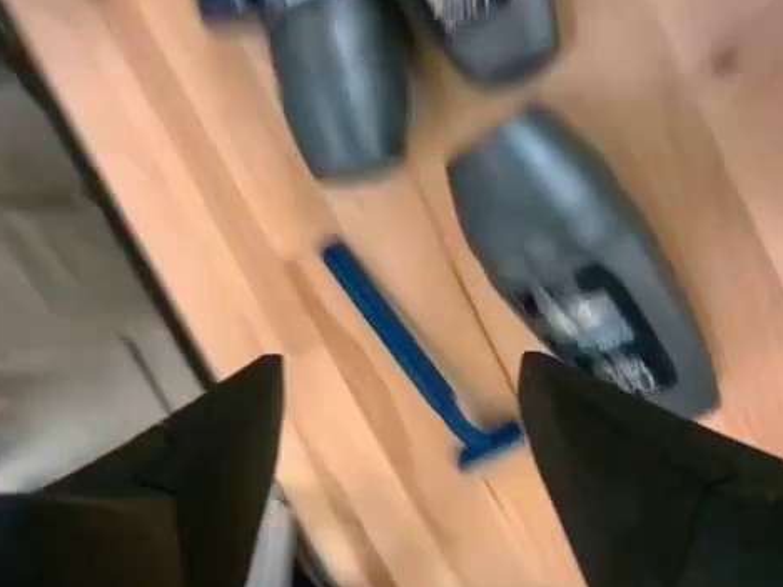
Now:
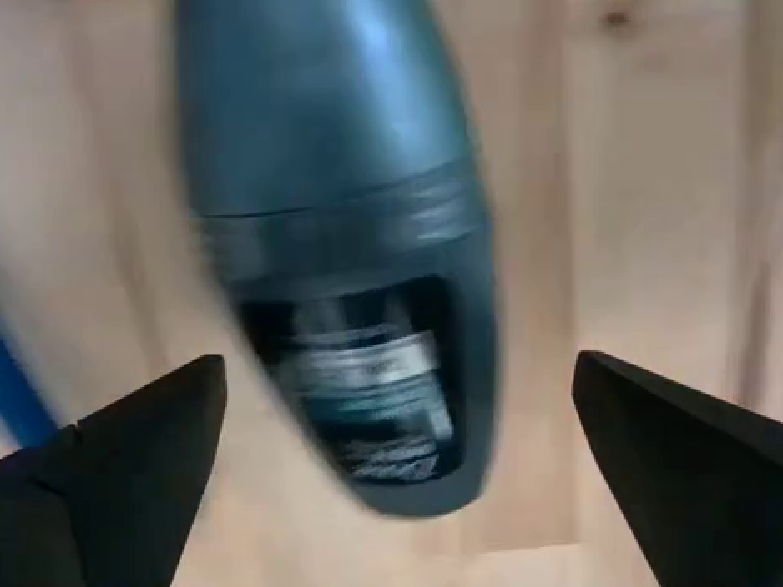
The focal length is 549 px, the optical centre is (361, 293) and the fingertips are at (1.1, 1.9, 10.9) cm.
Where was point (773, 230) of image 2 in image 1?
out of view
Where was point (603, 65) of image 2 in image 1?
[725, 98]
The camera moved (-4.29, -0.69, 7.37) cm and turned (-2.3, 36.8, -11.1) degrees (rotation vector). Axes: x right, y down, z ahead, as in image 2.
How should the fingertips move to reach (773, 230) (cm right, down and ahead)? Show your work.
Same point in image 1: out of view, so can't triangulate
Estimated depth ≈ 10.8 cm
Right of the camera = (x − centre x) × depth ÷ focal length = (773 − 361) × 10.8 ÷ 549 = 8.1 cm
Down from the camera = (y − centre y) × depth ÷ focal length = (230 − 293) × 10.8 ÷ 549 = -1.2 cm
Offset = (right, down, depth) − fingertips = (8.1, -1.2, 10.8) − (1.1, 1.9, 10.9) = (7.0, -3.1, -0.1) cm
Between the fingers? no
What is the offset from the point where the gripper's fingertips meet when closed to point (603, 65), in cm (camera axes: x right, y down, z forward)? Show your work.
Same point in image 1: (725, 98)
Lens distortion: small
With the camera's turn undone = (725, 98) rotated by (2.3, -36.8, 11.1) degrees = (359, 141)
Disparity in x = 359 − 603 = -244 px
Pixels from centre = 359 − 361 = -2 px
Depth = (focal length × move right − pixels from centre × move ahead) ÷ disparity = (549 × (-4.29) − (-2) × 7.37) ÷ (-244) = (-2355.21 − (-14.74)) ÷ (-244) = -2340.47 ÷ (-244) = 9.6 cm
Right of the camera = (x − centre x) × depth ÷ focal length = (603 − 361) × 9.6 ÷ 549 = 4.2 cm
Down from the camera = (y − centre y) × depth ÷ focal length = (65 − 293) × 9.6 ÷ 549 = -4.0 cm
Offset = (right, down, depth) − fingertips = (4.2, -4.0, 9.6) − (1.1, 1.9, 10.9) = (3.1, -5.9, -1.3) cm
Between the fingers? no
